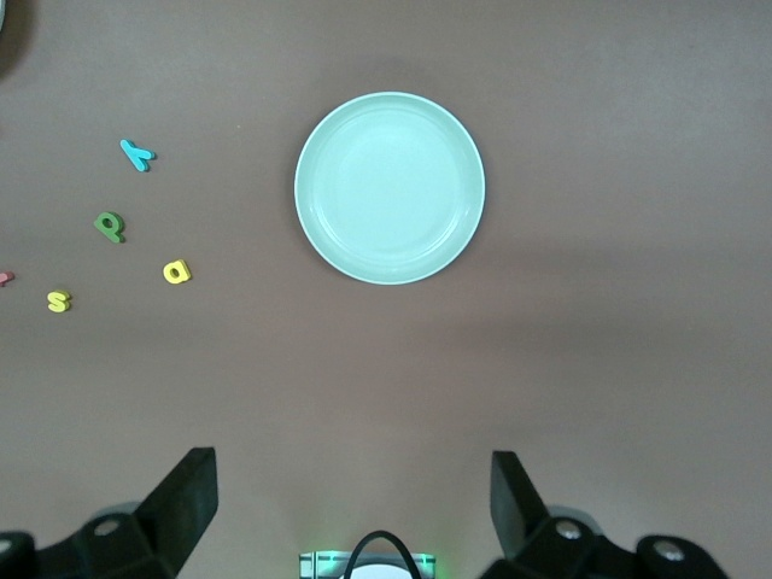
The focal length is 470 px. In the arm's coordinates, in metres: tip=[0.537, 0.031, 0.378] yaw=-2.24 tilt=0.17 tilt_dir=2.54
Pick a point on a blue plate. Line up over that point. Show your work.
Blue plate: pixel (390, 177)
Where the gripper would land: (371, 250)
Gap right in the picture ≈ 0.022 m
Gap up in the picture ≈ 0.079 m
Picture right, in the arm's axes = (cos(yaw), sin(yaw)) = (cos(-2.24), sin(-2.24)) = (-0.620, -0.784)
Picture up, in the arm's axes = (-sin(yaw), cos(yaw)) = (0.784, -0.620)
Move = gap right × picture right + gap up × picture up = 0.022 × (-0.620, -0.784) + 0.079 × (0.784, -0.620) = (0.048, -0.066) m
Goal = tip + move = (0.537, 0.031) + (0.048, -0.066) = (0.585, -0.035) m
Length of the move = √(0.048² + (-0.066)²) = 0.082 m
Lined up before the move (within 0.02 m)? 0.082 ≥ 0.02, so no
